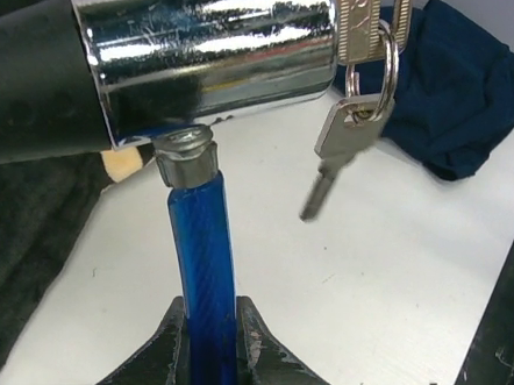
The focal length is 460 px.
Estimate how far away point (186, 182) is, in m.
0.09
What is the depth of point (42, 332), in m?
0.38
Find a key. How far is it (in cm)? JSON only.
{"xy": [343, 140], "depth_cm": 10.3}
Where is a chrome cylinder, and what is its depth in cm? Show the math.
Position in the image: (190, 47)
Edges: (90, 70), (338, 15)
Span in the image = sqrt((338 - 90)^2 + (70 - 15)^2) = 254 px
True span: about 3.9 cm
Depth = focal length * true span / span in the image = 460 * 3.9 / 254 = 7.1 cm
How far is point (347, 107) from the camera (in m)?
0.10
